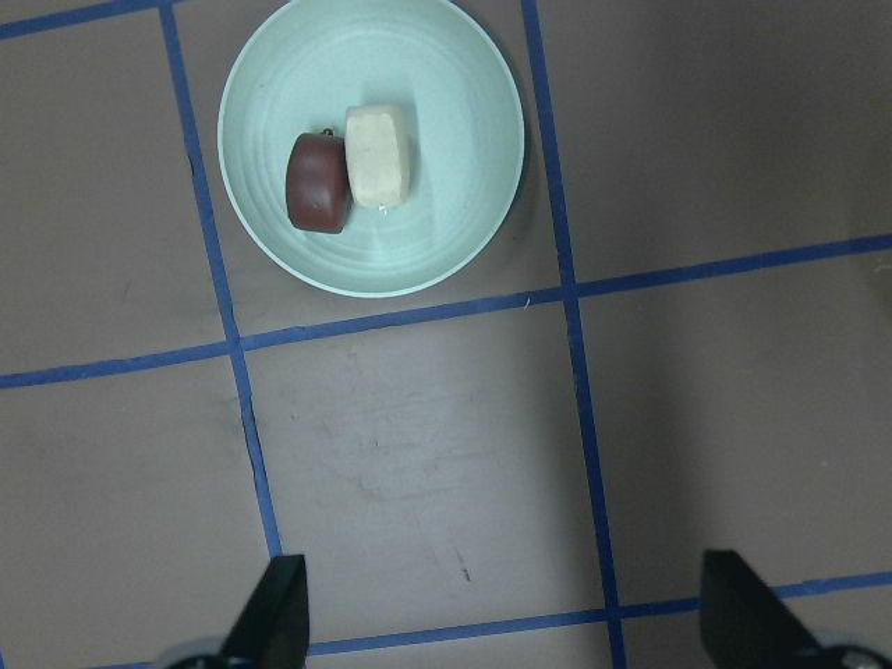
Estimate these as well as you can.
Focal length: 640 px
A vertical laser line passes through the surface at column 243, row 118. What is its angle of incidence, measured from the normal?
48°
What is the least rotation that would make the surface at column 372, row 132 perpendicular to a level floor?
85°
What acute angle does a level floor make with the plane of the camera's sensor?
9°
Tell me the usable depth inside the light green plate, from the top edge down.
2.3 cm
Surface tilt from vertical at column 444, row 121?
89°
